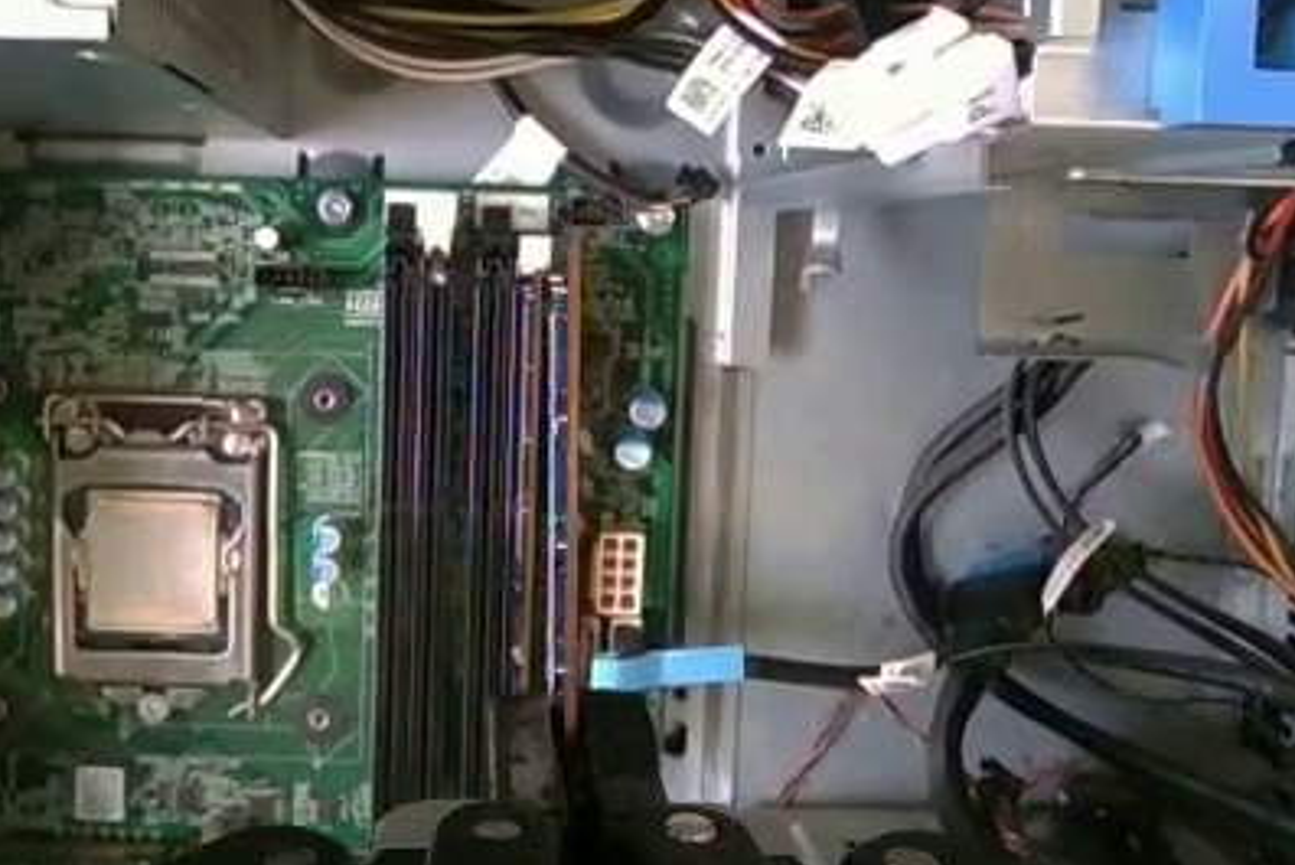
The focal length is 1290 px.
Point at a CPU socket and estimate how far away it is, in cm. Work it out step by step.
Pixel: (171, 478)
Edges: (161, 396), (161, 687)
Size in the image = 687 - 396 = 291 px
True size: about 6.7 cm
Depth = focal length * true size / size in the image = 1290 * 6.7 / 291 = 29.7 cm
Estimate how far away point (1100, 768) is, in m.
0.30
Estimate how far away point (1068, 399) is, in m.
0.31
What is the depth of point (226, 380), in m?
0.29
